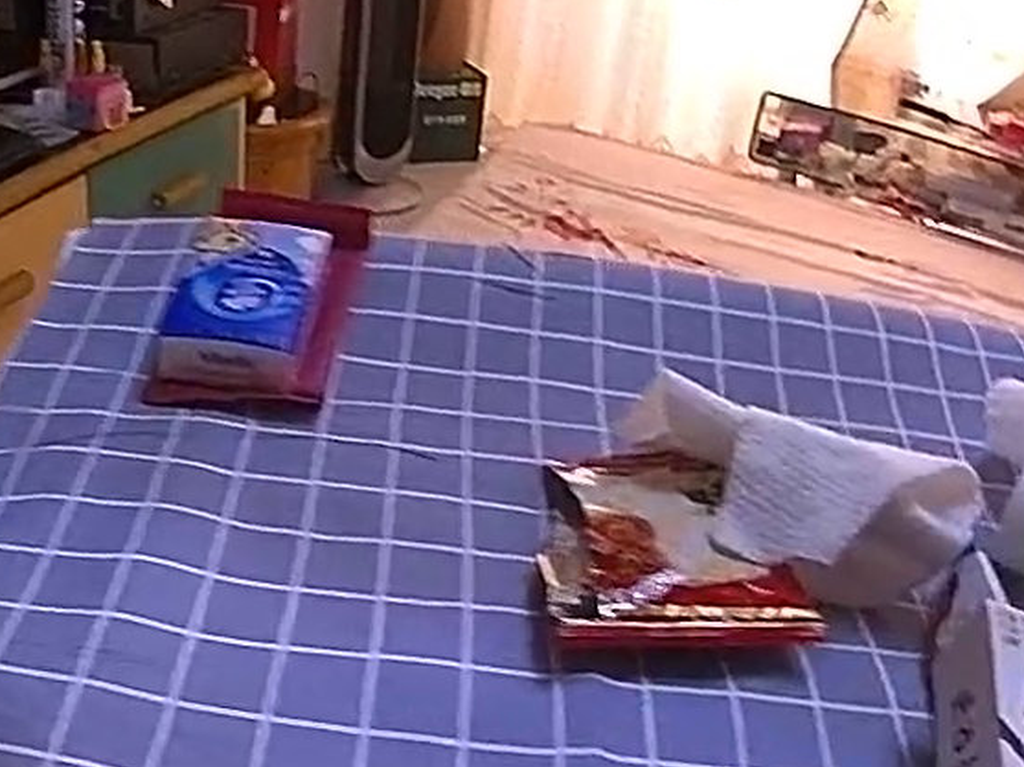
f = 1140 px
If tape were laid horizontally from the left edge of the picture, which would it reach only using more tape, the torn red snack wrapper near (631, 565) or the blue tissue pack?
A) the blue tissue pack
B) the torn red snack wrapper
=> B)
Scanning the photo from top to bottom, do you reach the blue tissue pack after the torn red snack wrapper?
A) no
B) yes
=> A)
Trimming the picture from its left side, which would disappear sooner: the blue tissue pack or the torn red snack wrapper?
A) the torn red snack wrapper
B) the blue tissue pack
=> B)
